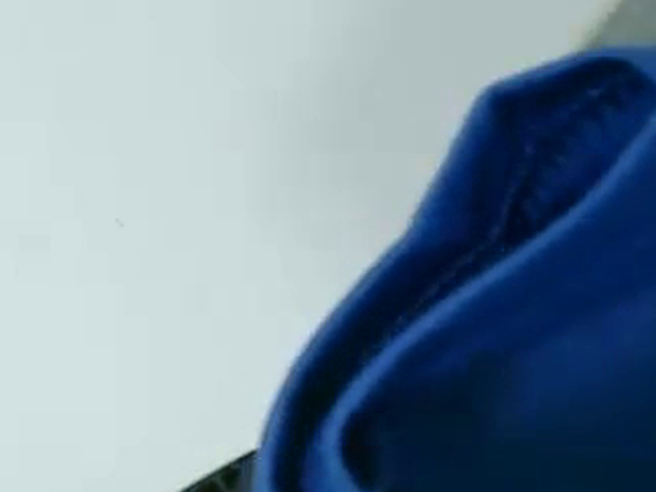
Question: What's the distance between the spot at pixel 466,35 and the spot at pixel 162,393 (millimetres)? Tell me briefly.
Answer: Estimated: 187 millimetres.

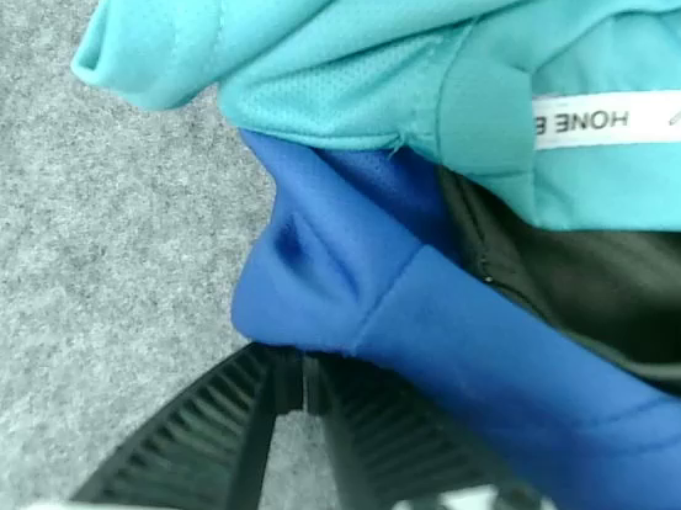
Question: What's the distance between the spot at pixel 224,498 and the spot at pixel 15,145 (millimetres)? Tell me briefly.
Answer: Estimated: 144 millimetres.

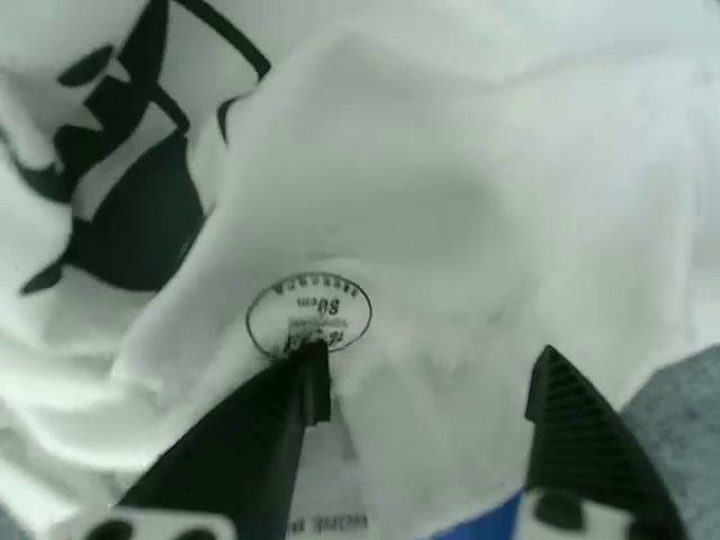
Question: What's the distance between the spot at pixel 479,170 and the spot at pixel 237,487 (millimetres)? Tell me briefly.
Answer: Estimated: 109 millimetres.

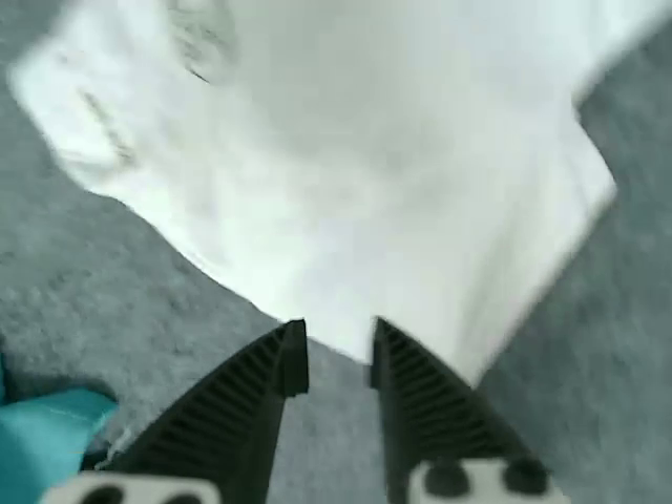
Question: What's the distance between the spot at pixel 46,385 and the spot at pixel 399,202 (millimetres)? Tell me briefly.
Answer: Estimated: 187 millimetres.

